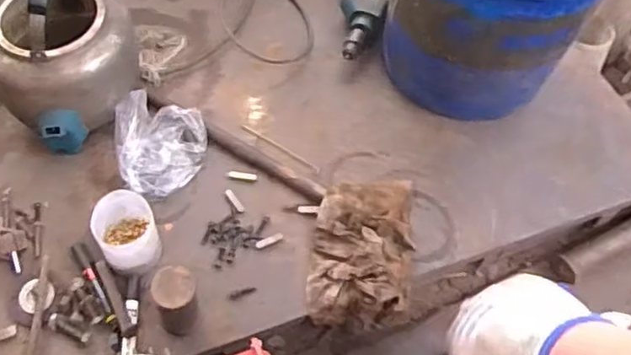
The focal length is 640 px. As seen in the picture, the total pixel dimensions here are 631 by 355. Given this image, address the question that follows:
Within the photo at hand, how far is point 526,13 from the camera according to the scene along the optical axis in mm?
778

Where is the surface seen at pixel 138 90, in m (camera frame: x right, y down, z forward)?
(-0.259, -0.126, 0.902)

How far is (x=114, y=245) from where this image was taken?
790mm

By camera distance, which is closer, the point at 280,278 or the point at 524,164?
the point at 280,278

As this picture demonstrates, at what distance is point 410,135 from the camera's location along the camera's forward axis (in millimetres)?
981

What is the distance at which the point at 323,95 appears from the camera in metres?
1.043

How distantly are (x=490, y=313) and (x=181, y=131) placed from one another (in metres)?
0.552

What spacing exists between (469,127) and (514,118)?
2.86 inches

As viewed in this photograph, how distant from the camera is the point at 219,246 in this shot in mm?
852

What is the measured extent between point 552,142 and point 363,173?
0.935ft

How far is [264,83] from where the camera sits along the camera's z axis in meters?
1.010

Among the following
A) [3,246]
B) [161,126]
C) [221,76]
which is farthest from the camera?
[221,76]

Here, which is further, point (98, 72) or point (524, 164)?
point (524, 164)

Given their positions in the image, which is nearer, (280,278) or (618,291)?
(280,278)

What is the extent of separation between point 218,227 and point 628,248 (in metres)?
0.563

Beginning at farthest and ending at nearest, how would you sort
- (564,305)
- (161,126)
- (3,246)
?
(161,126) > (3,246) > (564,305)

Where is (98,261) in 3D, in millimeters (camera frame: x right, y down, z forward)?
(-286, 111, 820)

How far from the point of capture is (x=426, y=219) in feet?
2.955

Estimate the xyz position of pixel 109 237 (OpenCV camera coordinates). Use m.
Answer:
(-0.263, 0.076, 0.793)

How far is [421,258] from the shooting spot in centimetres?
87.9

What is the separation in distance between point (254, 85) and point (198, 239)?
0.281 meters

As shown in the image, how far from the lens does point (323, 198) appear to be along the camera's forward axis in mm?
881

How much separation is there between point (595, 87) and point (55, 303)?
0.846m
